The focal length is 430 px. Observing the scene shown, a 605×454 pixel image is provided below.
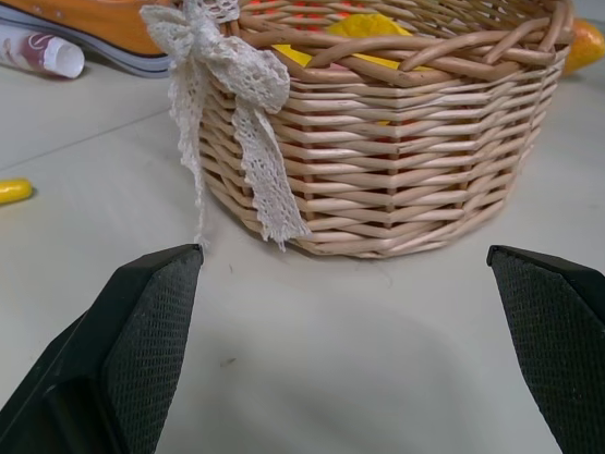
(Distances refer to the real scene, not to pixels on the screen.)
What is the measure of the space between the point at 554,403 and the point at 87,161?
0.293 meters

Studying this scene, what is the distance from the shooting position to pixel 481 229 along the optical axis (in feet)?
0.720

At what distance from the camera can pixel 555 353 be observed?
0.076 meters

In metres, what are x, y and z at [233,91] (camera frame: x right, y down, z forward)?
(-0.025, -0.049, 0.157)

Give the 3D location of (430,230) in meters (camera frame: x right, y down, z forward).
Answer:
(0.059, 0.002, 0.199)

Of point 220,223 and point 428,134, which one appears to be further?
point 220,223

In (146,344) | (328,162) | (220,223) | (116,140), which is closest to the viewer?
(146,344)

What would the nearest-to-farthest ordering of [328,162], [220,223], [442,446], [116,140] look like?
[442,446] → [328,162] → [220,223] → [116,140]

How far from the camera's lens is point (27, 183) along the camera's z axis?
0.833 feet

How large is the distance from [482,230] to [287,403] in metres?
0.134

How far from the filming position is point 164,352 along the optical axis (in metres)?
0.079

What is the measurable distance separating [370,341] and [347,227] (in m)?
0.051

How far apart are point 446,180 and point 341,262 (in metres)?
0.061

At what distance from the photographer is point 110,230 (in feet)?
0.757

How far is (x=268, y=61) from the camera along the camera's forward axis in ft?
0.484

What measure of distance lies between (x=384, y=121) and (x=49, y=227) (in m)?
0.189

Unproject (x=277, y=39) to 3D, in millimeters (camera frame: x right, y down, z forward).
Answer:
(-9, -66, 150)

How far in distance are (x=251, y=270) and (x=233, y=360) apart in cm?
5.0

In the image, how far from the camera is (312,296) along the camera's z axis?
0.190 m

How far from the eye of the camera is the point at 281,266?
0.205 meters

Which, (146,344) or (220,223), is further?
(220,223)

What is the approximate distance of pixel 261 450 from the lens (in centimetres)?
13.9

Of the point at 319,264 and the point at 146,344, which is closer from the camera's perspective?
the point at 146,344
